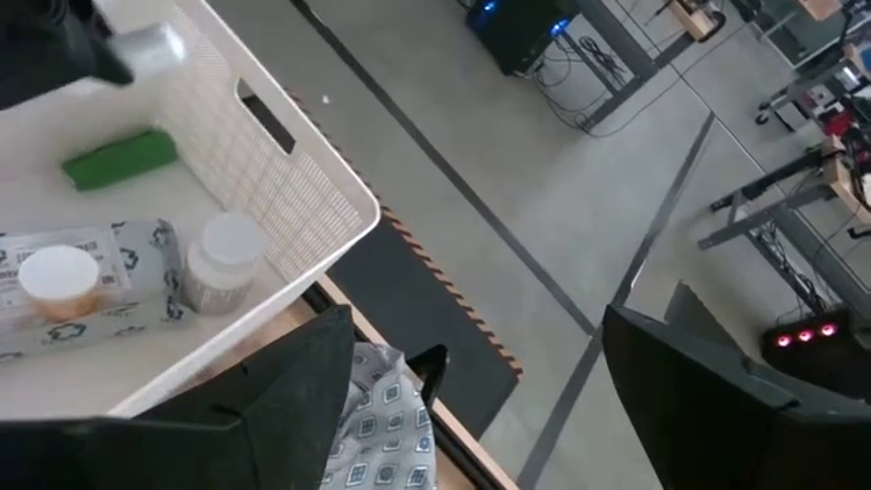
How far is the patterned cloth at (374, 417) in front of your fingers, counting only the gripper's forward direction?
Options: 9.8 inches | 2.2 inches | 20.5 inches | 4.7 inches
9.8 inches
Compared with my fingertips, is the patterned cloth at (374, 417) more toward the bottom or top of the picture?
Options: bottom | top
bottom
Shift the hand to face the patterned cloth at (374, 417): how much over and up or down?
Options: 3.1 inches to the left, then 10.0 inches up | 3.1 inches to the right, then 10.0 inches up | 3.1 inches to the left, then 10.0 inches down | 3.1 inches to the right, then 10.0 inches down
3.1 inches to the left, then 10.0 inches down
